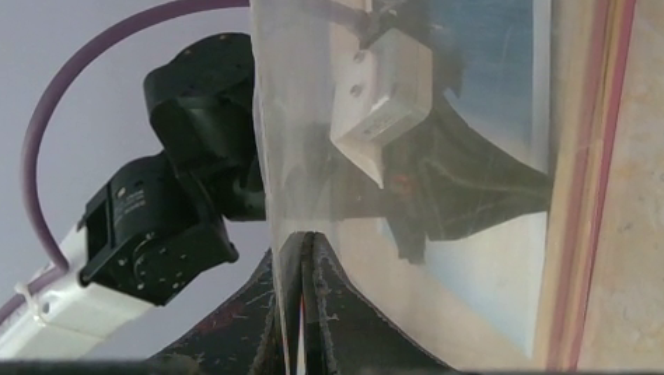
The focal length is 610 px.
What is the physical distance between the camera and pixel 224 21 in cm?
79.0

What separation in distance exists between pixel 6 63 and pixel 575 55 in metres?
0.664

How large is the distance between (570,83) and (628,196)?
74 mm

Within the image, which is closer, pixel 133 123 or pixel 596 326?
pixel 596 326

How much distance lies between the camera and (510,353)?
0.467m

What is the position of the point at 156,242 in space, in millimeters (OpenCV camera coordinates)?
(-104, 33, 359)

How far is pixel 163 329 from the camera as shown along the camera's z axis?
0.891 m

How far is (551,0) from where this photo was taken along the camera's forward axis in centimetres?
36.3

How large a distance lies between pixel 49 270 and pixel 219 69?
0.181 meters

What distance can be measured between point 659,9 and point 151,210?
294 millimetres

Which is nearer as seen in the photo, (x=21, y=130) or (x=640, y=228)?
(x=640, y=228)

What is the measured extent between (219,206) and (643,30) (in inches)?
9.97

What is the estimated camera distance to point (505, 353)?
0.473 meters

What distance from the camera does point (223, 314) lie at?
0.093 metres

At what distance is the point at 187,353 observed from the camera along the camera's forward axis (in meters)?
0.078

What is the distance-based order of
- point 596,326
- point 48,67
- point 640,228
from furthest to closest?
point 48,67
point 596,326
point 640,228

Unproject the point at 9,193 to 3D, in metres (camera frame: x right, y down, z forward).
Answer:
(-0.416, 0.008, 0.769)

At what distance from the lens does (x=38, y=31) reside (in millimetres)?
728

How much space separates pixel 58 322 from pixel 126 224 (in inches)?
3.43

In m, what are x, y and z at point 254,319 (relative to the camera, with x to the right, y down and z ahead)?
(-0.011, 0.019, 0.090)

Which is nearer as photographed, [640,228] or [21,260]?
[640,228]

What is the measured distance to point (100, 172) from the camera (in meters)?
0.798

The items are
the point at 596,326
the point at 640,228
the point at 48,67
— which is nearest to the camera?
the point at 640,228
